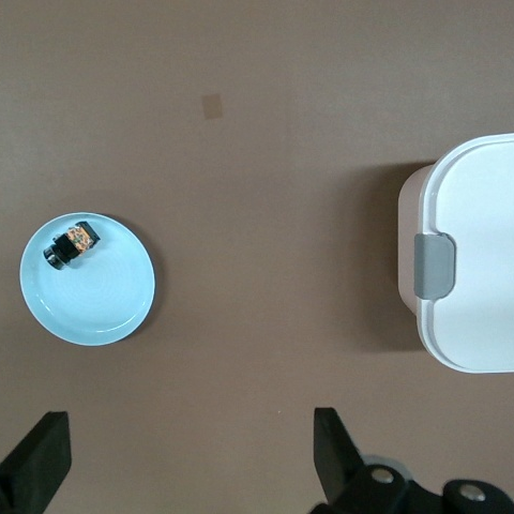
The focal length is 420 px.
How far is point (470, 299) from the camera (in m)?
0.41
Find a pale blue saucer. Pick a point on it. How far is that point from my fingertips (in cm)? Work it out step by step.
Where the fingertips would meet: pixel (194, 418), depth ≈ 16.4 cm
Pale blue saucer: pixel (92, 302), depth ≈ 57.5 cm
Ahead = object depth − fingertip depth = 57.5 − 16.4 = 41.1 cm
Right of the fingertips ≈ -16.7 cm
Down from the fingertips ≈ -0.6 cm
Total distance = √(ahead² + right² + down²) = √(41.1² + (-16.7)² + (-0.6)²) = 44.4 cm
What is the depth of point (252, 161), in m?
0.54
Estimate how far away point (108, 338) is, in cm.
56.9
